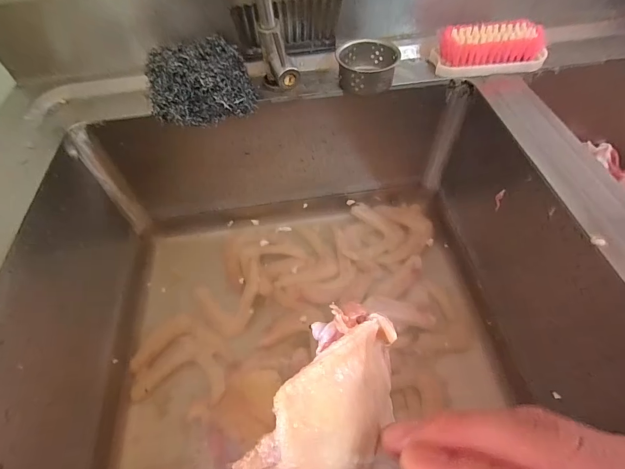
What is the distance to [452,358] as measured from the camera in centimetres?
46.0

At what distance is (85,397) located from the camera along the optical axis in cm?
37.5

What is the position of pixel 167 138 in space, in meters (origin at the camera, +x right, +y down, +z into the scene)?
(-0.200, -0.133, 0.475)

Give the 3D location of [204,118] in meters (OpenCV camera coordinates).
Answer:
(-0.129, -0.138, 0.411)

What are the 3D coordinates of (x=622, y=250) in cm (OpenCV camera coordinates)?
(25.0, 1.3, 27.7)

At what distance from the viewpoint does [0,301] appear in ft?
0.946

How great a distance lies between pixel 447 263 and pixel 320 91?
31.1cm

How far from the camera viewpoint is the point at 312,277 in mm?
534

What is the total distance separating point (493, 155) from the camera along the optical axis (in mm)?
410

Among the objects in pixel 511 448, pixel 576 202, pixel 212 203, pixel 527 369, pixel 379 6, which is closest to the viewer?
pixel 511 448

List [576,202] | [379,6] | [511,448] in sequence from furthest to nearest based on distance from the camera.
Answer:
[379,6]
[576,202]
[511,448]

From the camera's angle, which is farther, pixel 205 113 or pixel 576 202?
pixel 205 113

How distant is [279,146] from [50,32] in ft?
1.123

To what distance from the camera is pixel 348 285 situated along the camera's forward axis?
0.516 m

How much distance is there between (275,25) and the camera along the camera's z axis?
1.234 ft

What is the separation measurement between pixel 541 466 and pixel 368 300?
400mm

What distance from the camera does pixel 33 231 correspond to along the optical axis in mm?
333

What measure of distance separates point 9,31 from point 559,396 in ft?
2.463

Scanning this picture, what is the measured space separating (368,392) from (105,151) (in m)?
0.466

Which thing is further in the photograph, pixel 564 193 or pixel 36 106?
pixel 36 106

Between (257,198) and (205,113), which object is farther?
(257,198)

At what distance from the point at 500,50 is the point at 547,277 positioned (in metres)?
0.274

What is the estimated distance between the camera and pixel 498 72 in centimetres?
42.4
